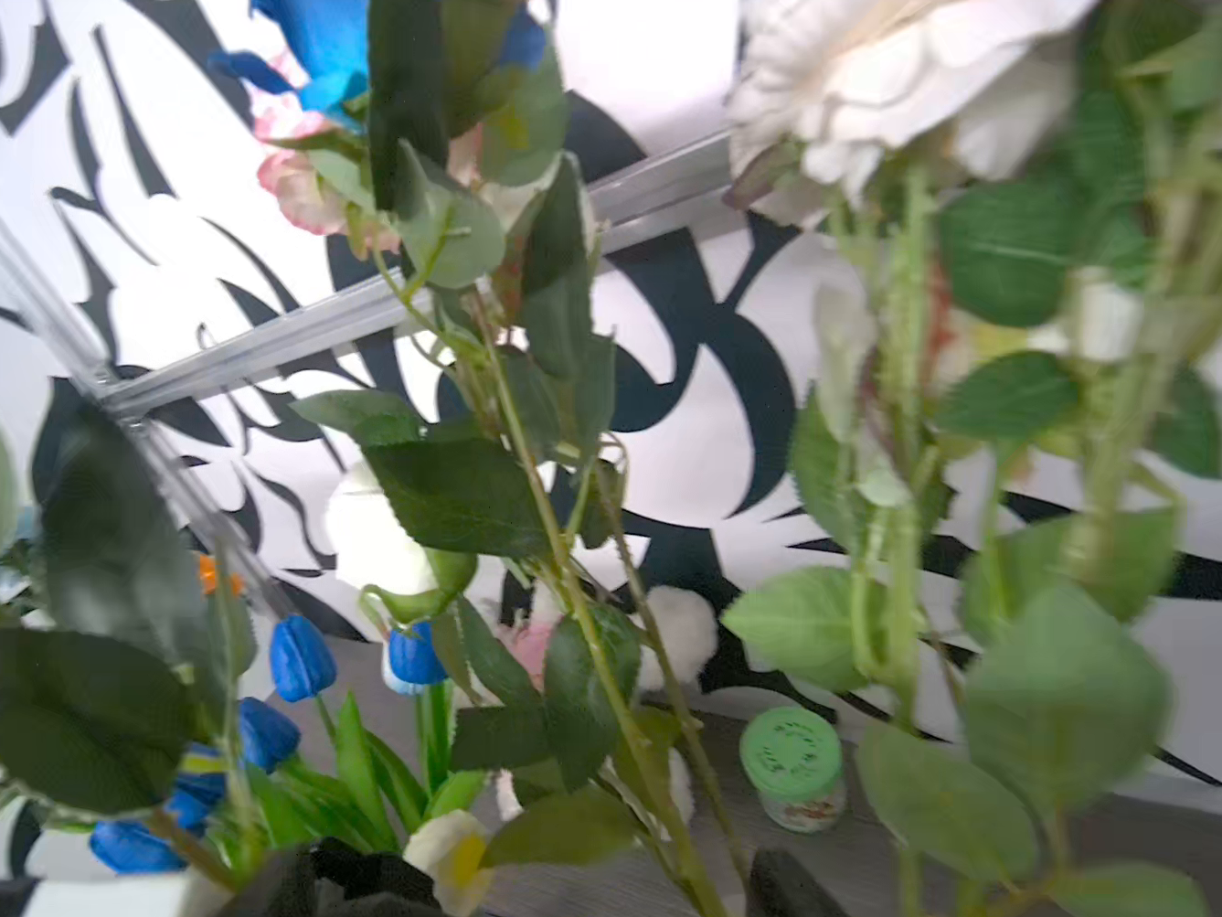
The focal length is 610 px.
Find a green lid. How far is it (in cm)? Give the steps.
Pixel: (793, 767)
Edge pixels: (791, 706), (791, 801)
Span in pixels = 801 − 706 = 95 px
Actual span ≈ 6.5 cm
Depth = focal length × actual span ÷ span in pixels = 610 × 6.5 ÷ 95 = 41.7 cm
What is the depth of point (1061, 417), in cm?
13.7
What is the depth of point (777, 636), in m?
0.181
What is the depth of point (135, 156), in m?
0.520
